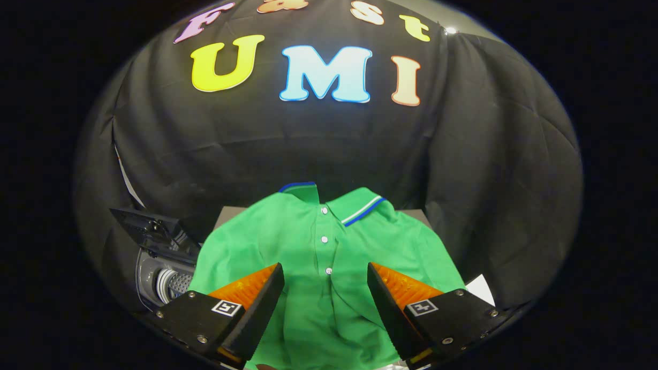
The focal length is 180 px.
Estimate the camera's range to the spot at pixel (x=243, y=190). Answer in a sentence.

Looking through the camera, the spot at pixel (x=243, y=190) is about 79.9 cm away.

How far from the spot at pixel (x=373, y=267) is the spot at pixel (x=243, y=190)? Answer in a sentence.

In the real scene, the spot at pixel (x=243, y=190) and the spot at pixel (x=373, y=267) are separated by 81.3 cm, point to point.

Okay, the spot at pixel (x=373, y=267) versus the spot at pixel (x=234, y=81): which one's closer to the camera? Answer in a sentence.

Weighing the spot at pixel (x=373, y=267) against the spot at pixel (x=234, y=81) for camera distance, the nearer is the spot at pixel (x=373, y=267).

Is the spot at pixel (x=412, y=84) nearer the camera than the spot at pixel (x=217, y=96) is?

no

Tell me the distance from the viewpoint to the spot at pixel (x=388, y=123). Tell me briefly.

The depth of the spot at pixel (x=388, y=123) is 73.0 cm.

